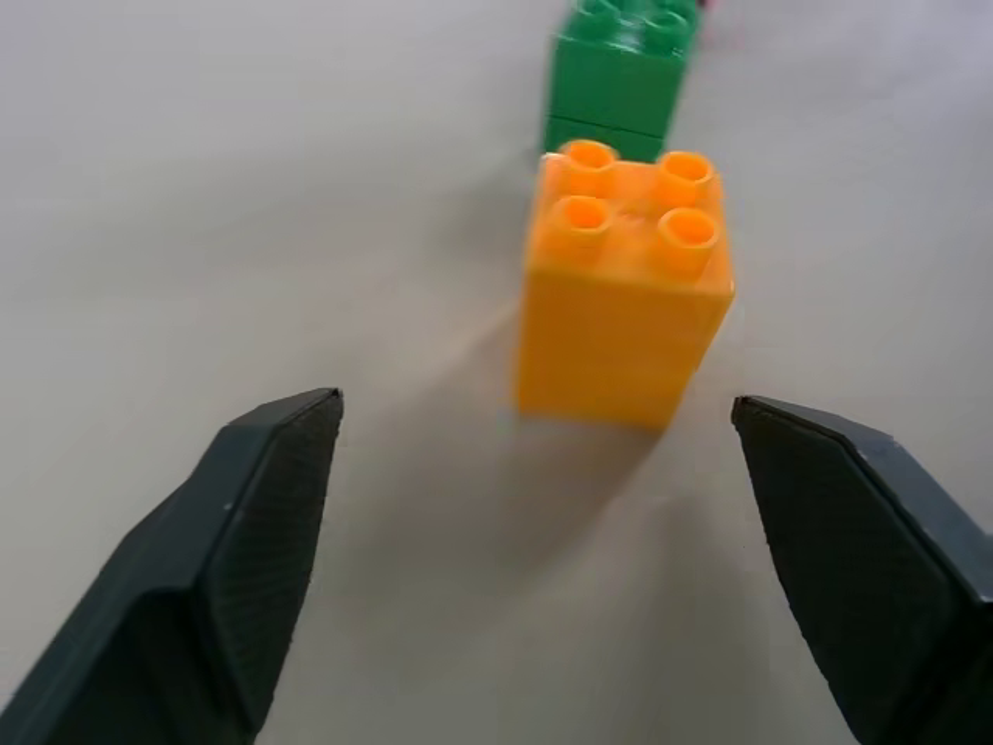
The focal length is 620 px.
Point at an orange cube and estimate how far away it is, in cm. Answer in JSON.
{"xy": [629, 278], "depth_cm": 9.1}
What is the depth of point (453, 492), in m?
0.106
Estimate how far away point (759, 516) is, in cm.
10.1
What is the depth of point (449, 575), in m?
0.096
